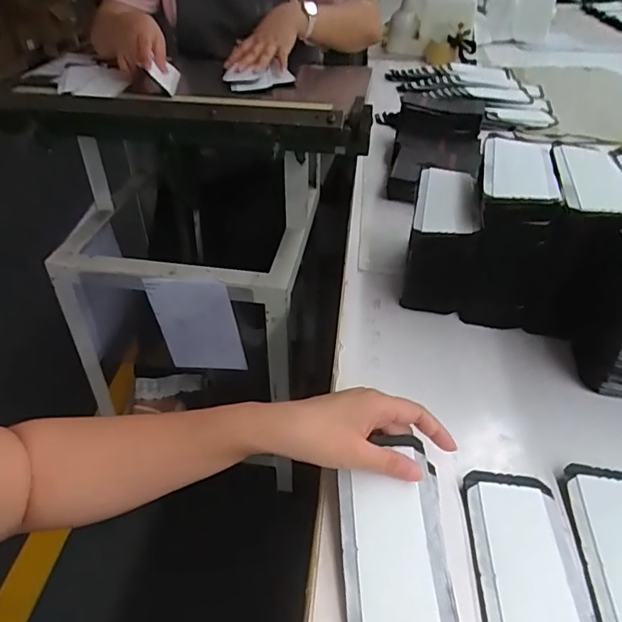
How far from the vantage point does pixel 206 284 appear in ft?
2.716

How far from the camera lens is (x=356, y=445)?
1.253 ft

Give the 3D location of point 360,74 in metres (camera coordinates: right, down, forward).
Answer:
(0.092, -0.444, 0.943)

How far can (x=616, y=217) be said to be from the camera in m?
0.481

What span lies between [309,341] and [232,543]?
0.548 m

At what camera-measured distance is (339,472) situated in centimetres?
38.8

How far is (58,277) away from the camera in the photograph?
86.5 centimetres

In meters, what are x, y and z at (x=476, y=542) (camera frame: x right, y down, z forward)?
(0.126, 0.177, 0.385)

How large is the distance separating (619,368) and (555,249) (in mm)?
131

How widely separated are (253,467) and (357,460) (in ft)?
2.718

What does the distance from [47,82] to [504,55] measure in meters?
1.388

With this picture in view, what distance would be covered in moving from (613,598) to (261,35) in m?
0.957

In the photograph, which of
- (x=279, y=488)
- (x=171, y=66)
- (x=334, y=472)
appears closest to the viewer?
(x=334, y=472)

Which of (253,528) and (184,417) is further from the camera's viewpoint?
(253,528)

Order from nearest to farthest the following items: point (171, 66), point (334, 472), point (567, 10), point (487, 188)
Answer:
point (334, 472) < point (487, 188) < point (171, 66) < point (567, 10)

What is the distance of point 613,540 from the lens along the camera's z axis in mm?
386

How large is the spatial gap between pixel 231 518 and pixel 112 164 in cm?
80.8

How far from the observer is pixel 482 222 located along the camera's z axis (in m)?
0.535

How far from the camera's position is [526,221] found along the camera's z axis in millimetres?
510

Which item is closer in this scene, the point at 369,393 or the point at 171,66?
the point at 369,393

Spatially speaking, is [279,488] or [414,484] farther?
[279,488]

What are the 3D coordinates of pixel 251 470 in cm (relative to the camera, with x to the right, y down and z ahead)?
(-13.6, 36.8, 115.9)

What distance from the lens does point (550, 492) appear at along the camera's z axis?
1.394ft
